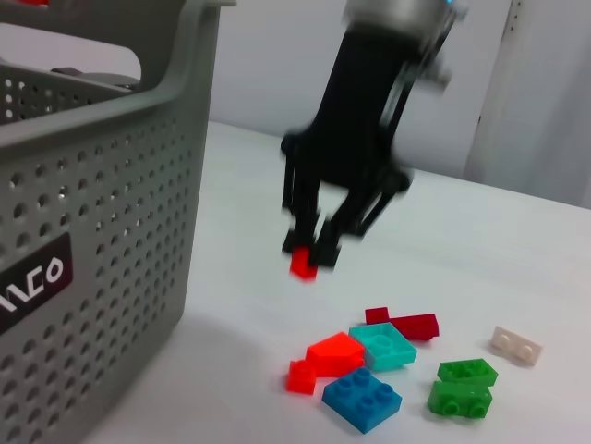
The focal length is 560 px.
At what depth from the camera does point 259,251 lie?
47.4 cm

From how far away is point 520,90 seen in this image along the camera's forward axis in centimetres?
75.9

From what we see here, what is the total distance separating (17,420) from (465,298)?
1.128 ft

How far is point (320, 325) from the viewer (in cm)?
38.3

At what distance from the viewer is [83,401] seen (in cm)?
24.0

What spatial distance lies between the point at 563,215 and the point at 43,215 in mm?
634

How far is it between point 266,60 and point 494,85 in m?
0.315

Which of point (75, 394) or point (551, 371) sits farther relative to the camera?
point (551, 371)

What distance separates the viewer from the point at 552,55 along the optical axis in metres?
0.738

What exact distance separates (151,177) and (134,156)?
0.074 feet

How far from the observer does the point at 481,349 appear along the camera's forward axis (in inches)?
15.12

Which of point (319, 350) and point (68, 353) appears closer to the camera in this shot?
point (68, 353)

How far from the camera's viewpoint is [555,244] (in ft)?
1.912

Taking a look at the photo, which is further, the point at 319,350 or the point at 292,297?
the point at 292,297

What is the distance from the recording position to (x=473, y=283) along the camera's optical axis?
1.559 ft

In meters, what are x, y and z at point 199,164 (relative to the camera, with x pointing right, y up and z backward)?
(-0.049, 0.034, -0.307)

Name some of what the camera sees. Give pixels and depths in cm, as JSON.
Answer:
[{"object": "small red block", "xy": [303, 265], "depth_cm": 32.2}]

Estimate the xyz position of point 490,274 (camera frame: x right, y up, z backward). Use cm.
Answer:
(17.6, -4.2, -49.5)
